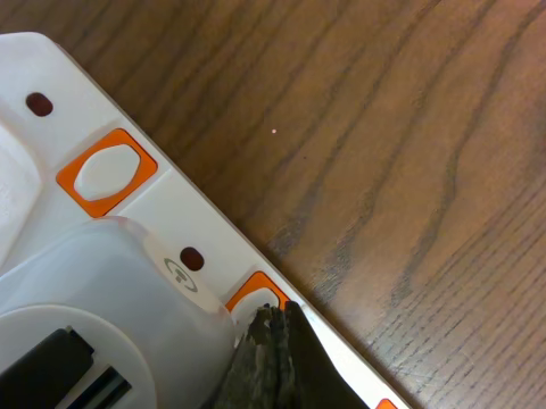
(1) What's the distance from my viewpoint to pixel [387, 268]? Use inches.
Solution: About 5.0 inches from the camera.
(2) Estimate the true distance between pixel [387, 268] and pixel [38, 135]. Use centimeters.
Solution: Somewhere around 11.2 centimeters.
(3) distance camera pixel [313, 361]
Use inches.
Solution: It's roughly 2.6 inches from the lens.
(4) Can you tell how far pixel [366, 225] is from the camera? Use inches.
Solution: 5.0 inches, roughly.
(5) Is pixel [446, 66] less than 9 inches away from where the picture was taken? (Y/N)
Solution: Y.
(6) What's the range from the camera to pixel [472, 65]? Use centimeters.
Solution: The camera is 12.8 centimeters from pixel [472, 65].
